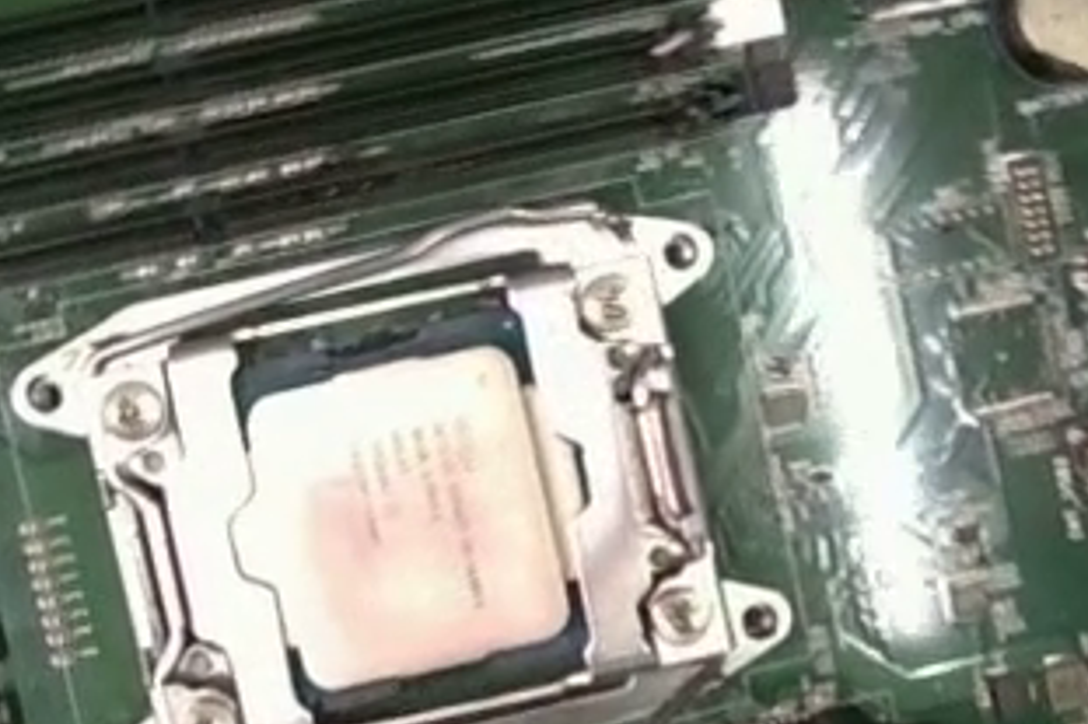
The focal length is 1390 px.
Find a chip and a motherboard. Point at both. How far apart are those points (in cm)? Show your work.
Chip: pixel (397, 526), depth ≈ 19.4 cm
Motherboard: pixel (22, 466), depth ≈ 19.9 cm
Gap across the image ≈ 5.4 cm
Depth gap = 19.9 - 19.4 = 0.5 cm
Total distance = sqrt(gap across the image^2 + depth gap^2) = sqrt(5.4^2 + 0.5^2) = 5.4 cm
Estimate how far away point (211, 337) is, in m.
0.195
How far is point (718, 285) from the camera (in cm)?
20.6
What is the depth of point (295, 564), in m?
0.194
